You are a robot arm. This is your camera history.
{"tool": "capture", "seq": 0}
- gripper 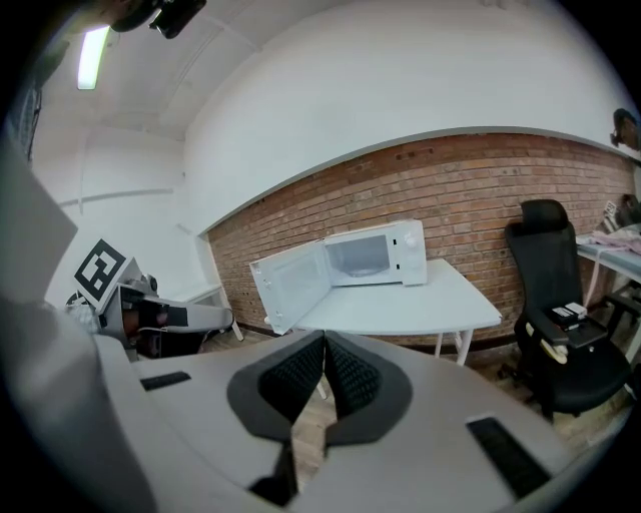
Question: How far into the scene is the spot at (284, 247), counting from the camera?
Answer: 124.8 cm.

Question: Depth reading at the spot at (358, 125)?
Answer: 65.6 cm.

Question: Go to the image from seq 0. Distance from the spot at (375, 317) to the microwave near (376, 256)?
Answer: 43.8 cm.

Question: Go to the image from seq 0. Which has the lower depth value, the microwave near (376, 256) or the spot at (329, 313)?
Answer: The spot at (329, 313).

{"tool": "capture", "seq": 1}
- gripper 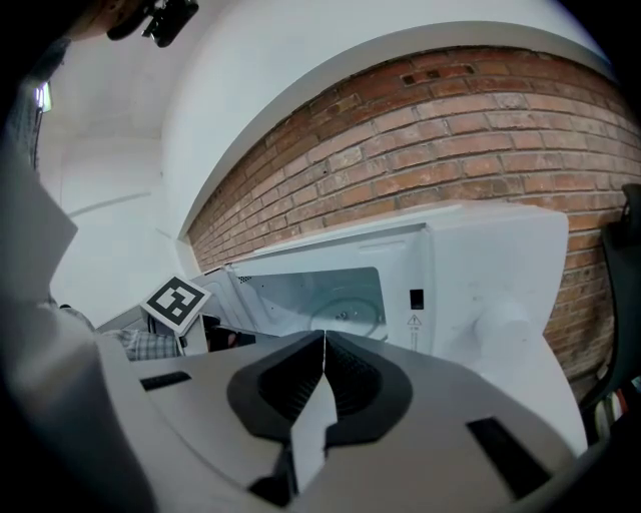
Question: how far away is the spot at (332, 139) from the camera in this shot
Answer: 40.5 cm.

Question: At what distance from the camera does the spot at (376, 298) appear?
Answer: 36.8 cm.

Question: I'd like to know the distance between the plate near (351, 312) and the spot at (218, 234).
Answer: 110.1 cm.

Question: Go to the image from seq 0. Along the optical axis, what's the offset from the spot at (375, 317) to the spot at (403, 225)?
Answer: 6.7 cm.

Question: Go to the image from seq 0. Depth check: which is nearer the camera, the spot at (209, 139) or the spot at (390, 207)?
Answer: The spot at (390, 207).

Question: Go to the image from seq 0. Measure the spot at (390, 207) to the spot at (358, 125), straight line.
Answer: 48.8 cm.

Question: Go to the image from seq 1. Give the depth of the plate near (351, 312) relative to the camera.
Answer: 35.5 cm.

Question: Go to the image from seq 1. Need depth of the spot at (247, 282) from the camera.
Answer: 30.7 cm.

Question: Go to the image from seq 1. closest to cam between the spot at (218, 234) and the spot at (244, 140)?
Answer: The spot at (244, 140).

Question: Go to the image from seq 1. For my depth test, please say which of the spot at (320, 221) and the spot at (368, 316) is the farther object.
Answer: The spot at (320, 221).

